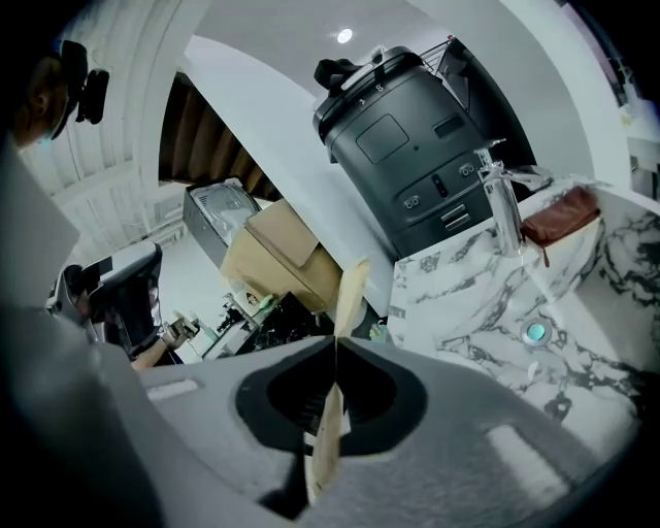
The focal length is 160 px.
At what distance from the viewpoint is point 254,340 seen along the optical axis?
0.435 metres

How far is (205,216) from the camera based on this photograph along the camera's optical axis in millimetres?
1053

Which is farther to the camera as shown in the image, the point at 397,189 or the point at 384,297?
the point at 384,297

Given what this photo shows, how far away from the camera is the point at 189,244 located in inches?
57.86

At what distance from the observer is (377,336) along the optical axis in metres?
0.636

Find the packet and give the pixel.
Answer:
(350,290)

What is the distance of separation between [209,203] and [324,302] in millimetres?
1316

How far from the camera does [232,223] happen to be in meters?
1.191

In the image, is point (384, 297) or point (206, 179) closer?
point (384, 297)

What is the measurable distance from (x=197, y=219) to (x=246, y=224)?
1.113 metres

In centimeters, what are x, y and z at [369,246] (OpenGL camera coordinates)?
(19.1, 7.2, -82.6)

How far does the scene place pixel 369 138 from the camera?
465 millimetres

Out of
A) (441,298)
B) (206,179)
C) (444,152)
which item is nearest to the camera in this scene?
(441,298)

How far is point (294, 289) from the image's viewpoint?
0.626 m

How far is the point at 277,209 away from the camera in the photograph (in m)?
0.604

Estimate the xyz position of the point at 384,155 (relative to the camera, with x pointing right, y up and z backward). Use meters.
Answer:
(0.176, 0.373, -0.478)

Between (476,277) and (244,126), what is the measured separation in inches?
36.58

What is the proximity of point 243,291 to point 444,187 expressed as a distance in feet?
3.045
